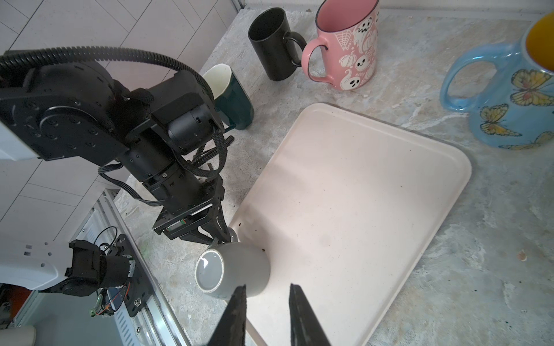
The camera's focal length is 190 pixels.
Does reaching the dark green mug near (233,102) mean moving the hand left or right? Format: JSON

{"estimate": "left"}

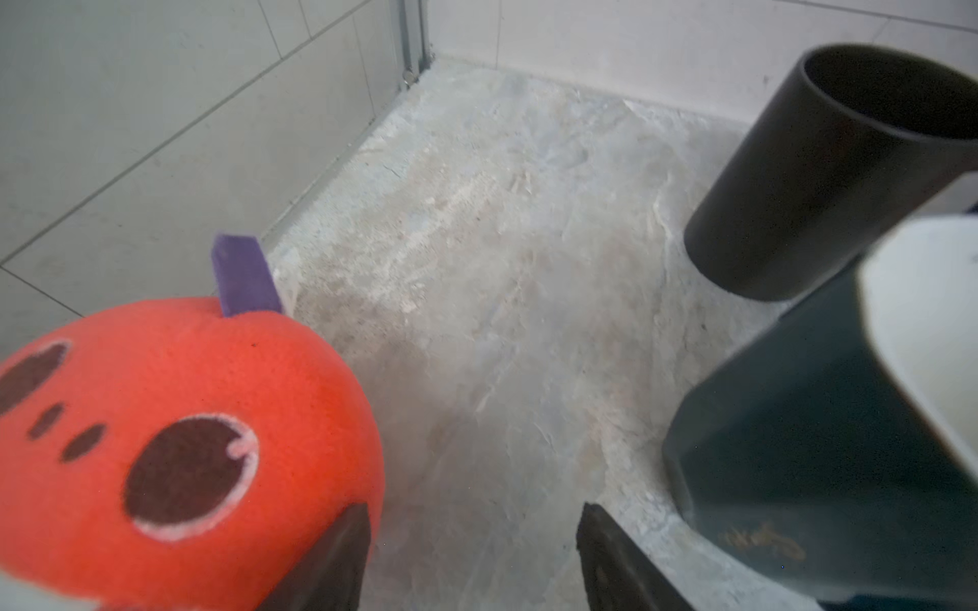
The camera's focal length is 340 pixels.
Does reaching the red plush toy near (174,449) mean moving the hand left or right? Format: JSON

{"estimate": "left"}

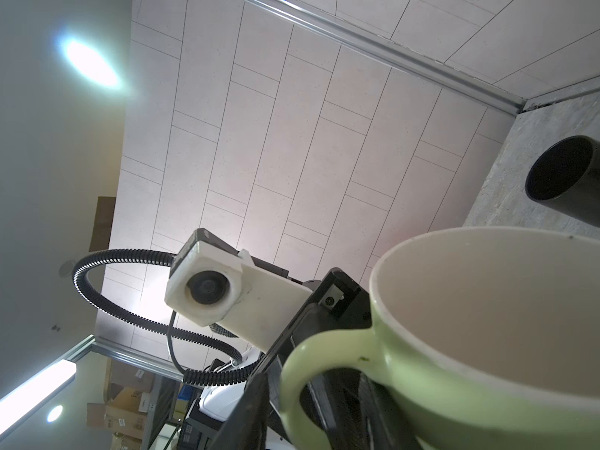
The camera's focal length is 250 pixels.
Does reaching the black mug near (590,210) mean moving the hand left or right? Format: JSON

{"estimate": "right"}

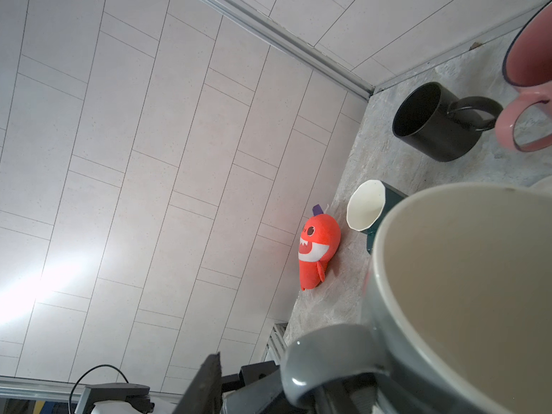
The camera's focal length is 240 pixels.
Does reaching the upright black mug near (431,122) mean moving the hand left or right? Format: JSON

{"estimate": "right"}

